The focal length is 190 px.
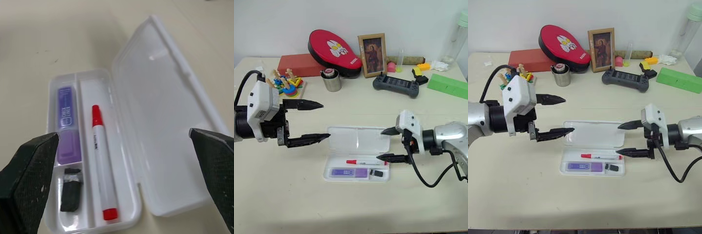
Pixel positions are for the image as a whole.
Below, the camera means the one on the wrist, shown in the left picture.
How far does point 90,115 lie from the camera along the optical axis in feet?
0.787

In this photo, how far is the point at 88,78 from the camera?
0.276m

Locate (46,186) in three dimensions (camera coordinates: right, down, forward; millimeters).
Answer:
(-30, 30, 80)

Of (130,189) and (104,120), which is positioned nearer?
(130,189)

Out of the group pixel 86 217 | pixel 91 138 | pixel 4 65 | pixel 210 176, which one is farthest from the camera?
pixel 4 65

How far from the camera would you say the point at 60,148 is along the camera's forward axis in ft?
0.677

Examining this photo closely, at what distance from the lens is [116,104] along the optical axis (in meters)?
0.248

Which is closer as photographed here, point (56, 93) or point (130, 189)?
point (130, 189)

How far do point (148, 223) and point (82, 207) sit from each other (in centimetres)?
6.1

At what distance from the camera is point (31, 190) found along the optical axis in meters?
0.065

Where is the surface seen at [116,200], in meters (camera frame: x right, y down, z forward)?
(-0.001, 0.080, 0.184)

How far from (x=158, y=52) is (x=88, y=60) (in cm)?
14.1

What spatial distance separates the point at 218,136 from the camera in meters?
0.084

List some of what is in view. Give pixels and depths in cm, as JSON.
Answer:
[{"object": "purple marker", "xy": [66, 126], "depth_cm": 21.9}, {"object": "red marker", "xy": [100, 166], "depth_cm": 19.9}]

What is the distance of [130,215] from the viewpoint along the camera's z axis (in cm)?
17.5

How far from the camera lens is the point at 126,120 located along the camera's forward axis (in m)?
0.230

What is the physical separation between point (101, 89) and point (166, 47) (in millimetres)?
108

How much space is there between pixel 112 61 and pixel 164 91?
14.0 centimetres
